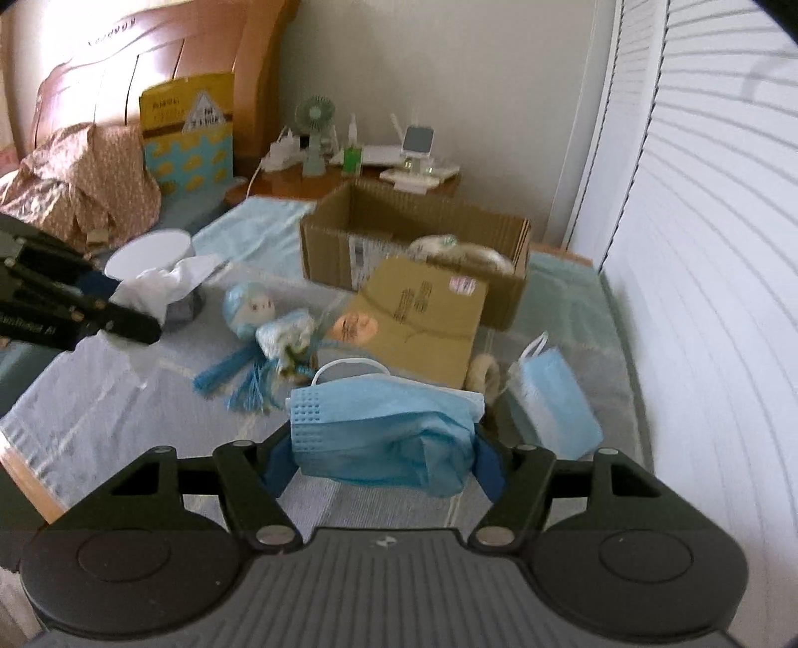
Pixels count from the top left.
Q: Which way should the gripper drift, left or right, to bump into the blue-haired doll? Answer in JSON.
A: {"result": "left"}
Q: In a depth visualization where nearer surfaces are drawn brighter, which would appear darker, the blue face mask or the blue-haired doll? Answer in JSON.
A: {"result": "the blue-haired doll"}
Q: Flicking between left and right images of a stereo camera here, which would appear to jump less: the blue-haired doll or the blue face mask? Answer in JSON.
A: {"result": "the blue-haired doll"}
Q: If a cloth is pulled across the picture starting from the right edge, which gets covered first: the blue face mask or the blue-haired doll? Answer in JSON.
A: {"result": "the blue face mask"}
